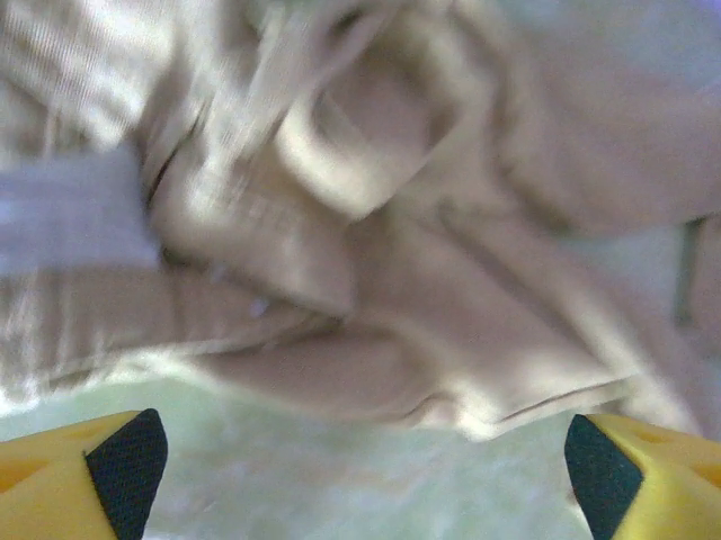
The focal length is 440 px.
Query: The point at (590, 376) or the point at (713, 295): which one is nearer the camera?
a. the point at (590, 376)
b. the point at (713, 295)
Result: a
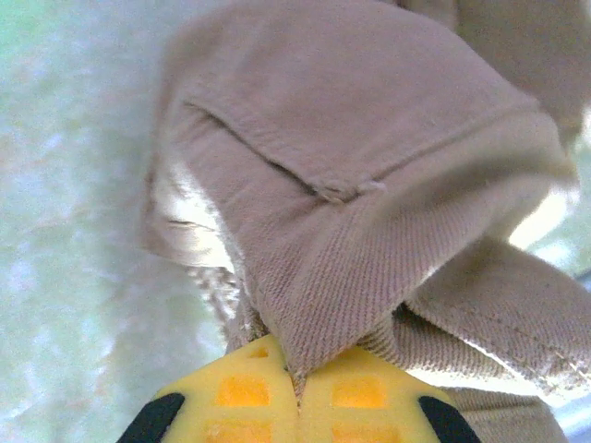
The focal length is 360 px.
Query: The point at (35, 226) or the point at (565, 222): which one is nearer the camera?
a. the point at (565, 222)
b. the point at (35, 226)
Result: a
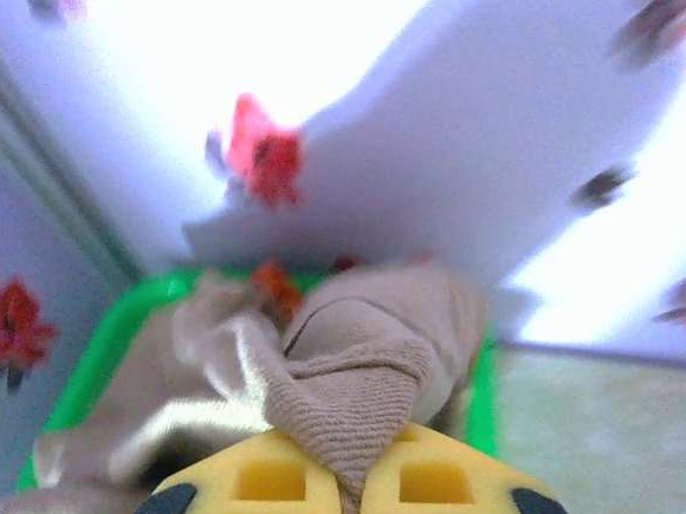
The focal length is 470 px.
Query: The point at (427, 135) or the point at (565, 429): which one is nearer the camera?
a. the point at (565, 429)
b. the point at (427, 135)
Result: b
